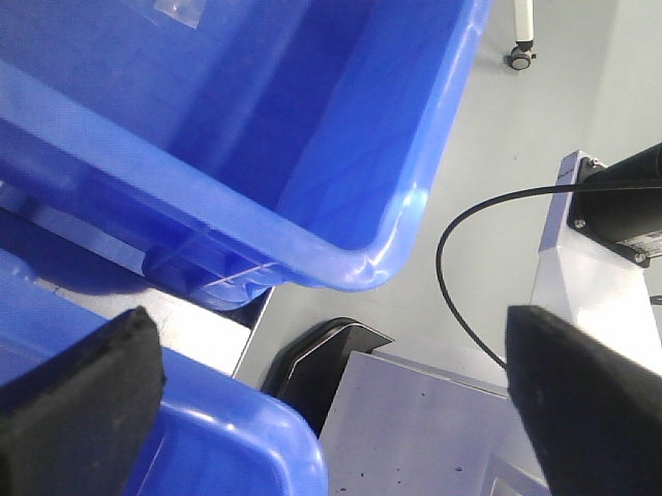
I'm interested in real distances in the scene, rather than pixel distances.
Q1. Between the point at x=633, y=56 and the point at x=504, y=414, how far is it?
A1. About 1.76 meters, straight-line.

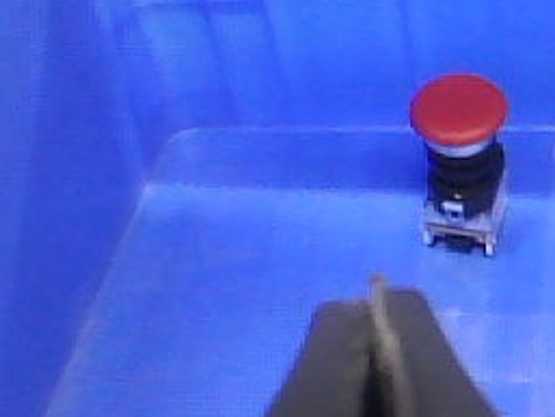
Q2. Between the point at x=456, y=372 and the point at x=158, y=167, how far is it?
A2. About 0.44 meters, straight-line.

